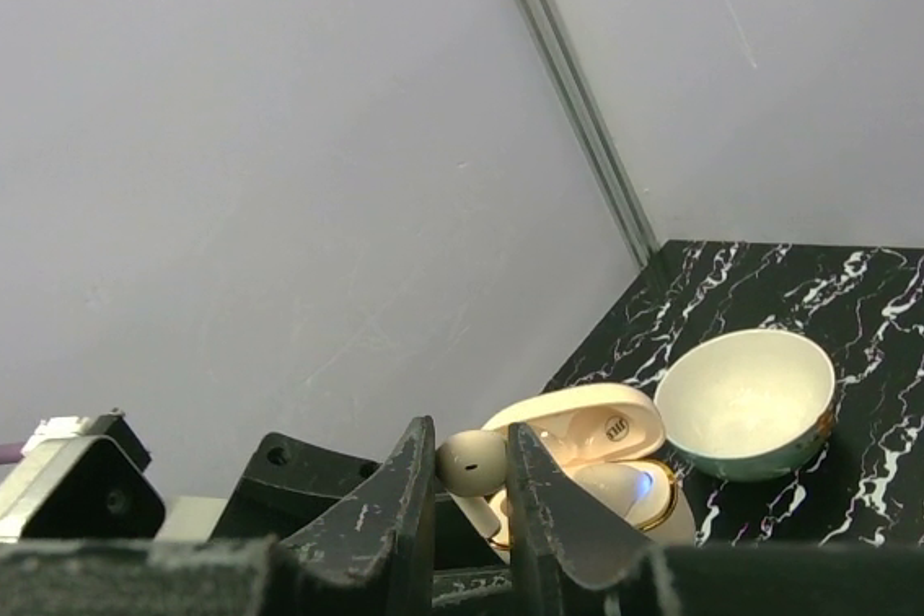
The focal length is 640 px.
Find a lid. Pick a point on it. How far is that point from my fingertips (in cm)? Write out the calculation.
Where the fingertips would meet: pixel (473, 437), depth ≈ 14.9 cm
Lid: pixel (607, 421), depth ≈ 16.5 cm
Ahead = object depth - fingertip depth = 16.5 - 14.9 = 1.6 cm
Right of the fingertips ≈ 3.4 cm
Down from the fingertips ≈ -0.2 cm
Straight-line distance = √(ahead² + right² + down²) = √(1.6² + 3.4² + (-0.2)²) = 3.8 cm
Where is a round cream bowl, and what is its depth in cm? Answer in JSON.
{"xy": [743, 403], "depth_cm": 60.9}
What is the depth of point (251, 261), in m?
0.618
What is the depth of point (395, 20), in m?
0.662
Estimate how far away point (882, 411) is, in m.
0.560
